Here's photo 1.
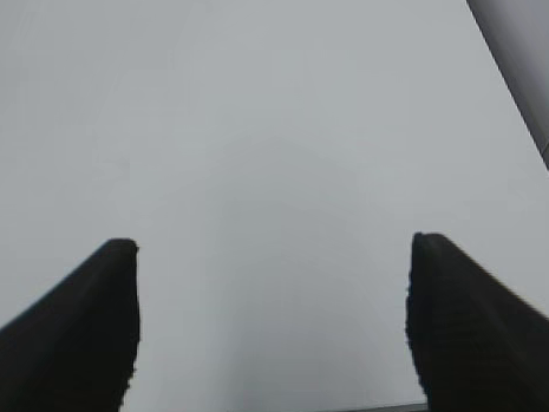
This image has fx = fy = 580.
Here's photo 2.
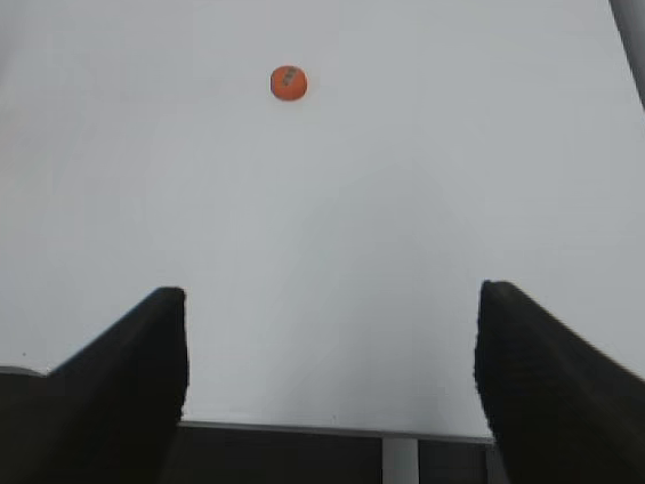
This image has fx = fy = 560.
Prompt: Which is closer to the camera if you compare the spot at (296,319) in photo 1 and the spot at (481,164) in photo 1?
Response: The spot at (296,319) in photo 1.

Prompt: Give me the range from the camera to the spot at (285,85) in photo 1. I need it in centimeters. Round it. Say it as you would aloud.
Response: Forty-eight centimetres.

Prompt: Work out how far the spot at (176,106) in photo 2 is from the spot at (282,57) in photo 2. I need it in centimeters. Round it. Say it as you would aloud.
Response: Ten centimetres.

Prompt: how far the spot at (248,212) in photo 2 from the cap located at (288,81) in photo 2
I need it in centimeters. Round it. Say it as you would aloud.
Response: Twelve centimetres.

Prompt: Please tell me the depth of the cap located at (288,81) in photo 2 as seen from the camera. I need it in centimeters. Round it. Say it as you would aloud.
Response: Forty-four centimetres.

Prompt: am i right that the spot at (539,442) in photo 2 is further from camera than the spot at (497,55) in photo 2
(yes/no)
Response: No.

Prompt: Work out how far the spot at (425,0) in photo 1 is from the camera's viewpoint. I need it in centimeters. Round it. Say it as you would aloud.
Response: Fifty-six centimetres.

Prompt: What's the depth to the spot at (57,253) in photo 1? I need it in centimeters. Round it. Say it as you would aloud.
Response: Thirty-nine centimetres.

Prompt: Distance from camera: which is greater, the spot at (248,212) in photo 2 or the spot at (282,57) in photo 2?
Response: The spot at (282,57) in photo 2.

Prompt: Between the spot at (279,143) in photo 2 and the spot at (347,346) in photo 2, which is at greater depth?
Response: The spot at (279,143) in photo 2.

